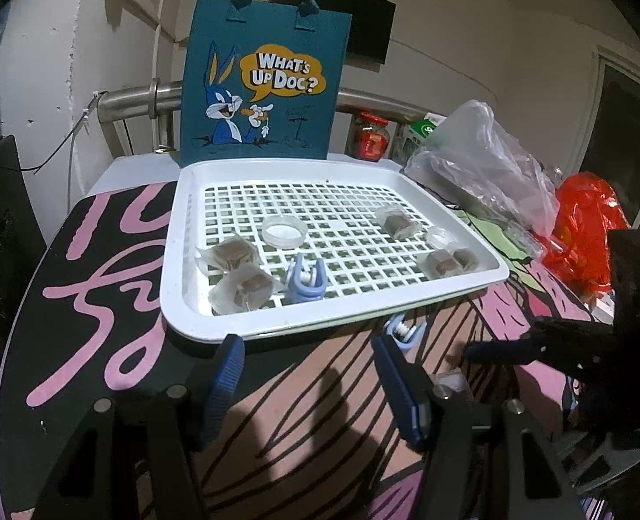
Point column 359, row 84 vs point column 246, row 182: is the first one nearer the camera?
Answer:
no
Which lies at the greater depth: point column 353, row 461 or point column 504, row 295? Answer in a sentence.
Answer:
Looking at point column 353, row 461 and point column 504, row 295, the one further back is point column 504, row 295.
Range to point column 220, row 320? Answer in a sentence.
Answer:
Point column 220, row 320 has a depth from the camera of 0.131 m.
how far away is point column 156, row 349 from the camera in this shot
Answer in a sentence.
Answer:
The photo places point column 156, row 349 at a depth of 0.142 m.
